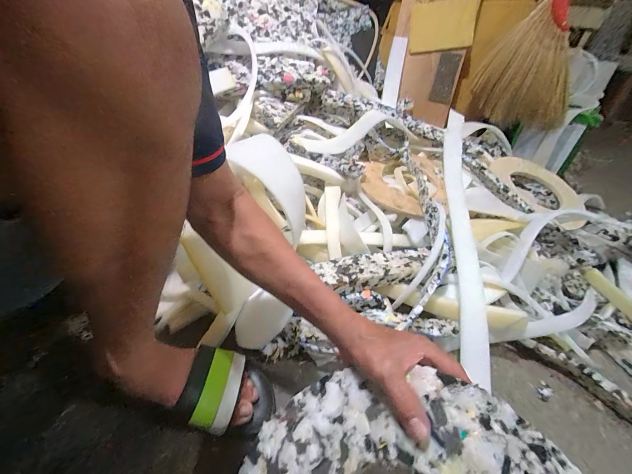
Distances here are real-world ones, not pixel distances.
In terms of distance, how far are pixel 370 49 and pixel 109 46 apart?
1.29 m

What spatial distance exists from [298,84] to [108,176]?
75.7 cm

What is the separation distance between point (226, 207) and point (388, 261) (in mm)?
362

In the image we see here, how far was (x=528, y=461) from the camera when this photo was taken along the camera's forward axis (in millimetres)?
202

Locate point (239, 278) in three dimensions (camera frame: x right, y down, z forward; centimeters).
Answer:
(-13.2, 7.2, 47.8)

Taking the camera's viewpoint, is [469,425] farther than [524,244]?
No

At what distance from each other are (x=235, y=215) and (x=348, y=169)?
0.41m

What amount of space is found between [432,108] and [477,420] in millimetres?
1076

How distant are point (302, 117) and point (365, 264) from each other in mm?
534

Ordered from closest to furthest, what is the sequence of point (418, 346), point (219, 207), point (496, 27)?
point (418, 346), point (219, 207), point (496, 27)

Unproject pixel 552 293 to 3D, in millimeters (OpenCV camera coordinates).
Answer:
(523, 125, 612)

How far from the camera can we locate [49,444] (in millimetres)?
344

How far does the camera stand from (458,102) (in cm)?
103.9

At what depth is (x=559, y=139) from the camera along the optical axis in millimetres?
1019

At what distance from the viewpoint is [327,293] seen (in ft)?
1.03

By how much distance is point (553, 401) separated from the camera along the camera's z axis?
0.47m

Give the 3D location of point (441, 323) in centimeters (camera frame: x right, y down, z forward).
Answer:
(23.4, 16.1, 51.4)

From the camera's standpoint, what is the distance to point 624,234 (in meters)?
0.79

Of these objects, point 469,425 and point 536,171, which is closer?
point 469,425

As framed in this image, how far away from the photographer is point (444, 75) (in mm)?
1009

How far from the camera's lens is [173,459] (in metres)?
0.34

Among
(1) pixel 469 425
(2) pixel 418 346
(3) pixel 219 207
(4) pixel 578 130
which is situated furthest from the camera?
(4) pixel 578 130

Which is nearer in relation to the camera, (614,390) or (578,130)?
(614,390)
